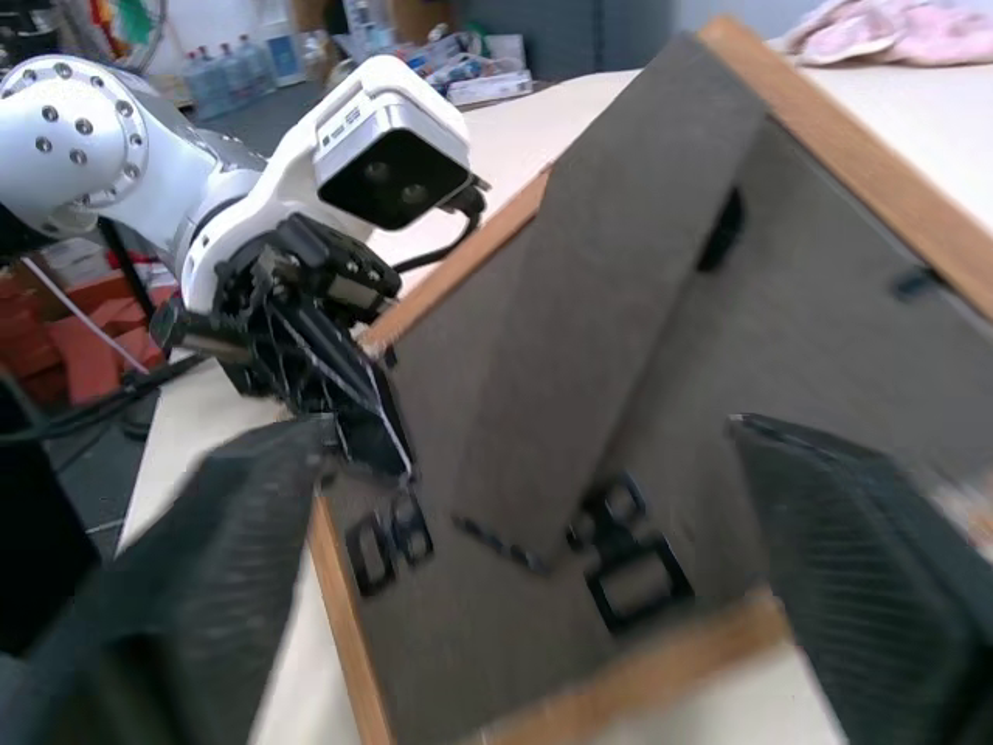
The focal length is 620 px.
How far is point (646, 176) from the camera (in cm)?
12.8
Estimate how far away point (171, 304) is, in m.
0.222
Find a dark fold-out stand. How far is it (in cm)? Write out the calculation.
Location: (570, 388)
Edge pixels: (381, 699), (870, 214)
Apparent size = √((870 - 381)² + (699 - 214)²) = 689 px
True size ≈ 15.3 cm
Depth = focal length × true size / apparent size = 620 × 15.3 / 689 = 13.8 cm
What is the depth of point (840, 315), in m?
0.110
